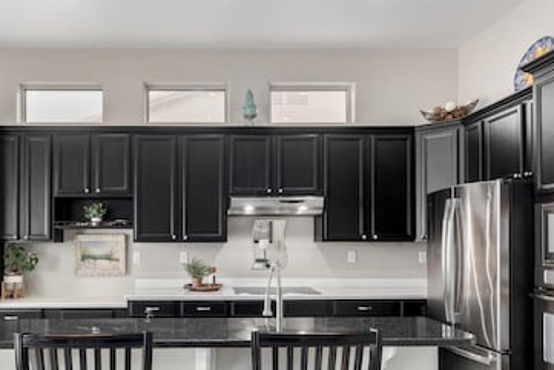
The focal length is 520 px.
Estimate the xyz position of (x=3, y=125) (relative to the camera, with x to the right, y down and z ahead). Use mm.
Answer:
(-2631, -581, 4734)

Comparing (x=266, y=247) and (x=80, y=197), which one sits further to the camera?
(x=80, y=197)

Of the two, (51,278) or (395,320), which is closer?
(395,320)

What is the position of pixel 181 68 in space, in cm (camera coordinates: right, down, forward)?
(-95, -115, 511)

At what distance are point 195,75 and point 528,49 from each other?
9.29ft

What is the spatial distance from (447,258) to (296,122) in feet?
6.65

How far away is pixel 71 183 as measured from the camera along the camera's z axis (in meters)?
4.61

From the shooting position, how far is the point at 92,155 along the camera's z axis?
4653 millimetres

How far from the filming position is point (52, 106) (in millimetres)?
5011

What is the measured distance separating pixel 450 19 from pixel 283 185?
1986 mm

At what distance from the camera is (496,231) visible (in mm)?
3455

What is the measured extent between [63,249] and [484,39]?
14.4 ft

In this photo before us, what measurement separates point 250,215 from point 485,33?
8.79ft

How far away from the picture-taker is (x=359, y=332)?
182cm

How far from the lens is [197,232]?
4740mm

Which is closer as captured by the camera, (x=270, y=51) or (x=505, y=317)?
(x=505, y=317)

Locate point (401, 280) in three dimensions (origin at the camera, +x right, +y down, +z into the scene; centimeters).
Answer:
(120, 95, 524)

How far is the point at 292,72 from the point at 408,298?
7.90 feet

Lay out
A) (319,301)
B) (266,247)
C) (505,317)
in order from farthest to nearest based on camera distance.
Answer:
(319,301)
(505,317)
(266,247)

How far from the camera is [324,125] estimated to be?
5106mm

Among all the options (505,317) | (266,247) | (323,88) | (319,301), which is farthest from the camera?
(323,88)

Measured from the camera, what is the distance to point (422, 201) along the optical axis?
193 inches

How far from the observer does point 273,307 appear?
458 cm
